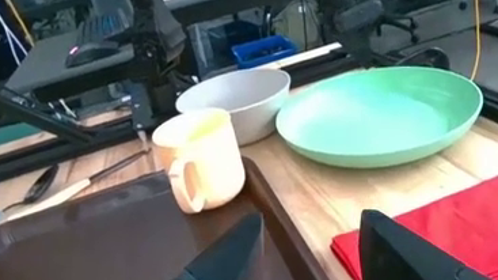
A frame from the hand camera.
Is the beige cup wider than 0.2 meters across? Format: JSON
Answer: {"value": false}
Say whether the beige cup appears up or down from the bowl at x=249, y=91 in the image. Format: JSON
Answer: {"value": "down"}
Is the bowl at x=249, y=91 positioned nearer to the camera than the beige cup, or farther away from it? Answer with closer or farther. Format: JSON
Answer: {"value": "farther"}
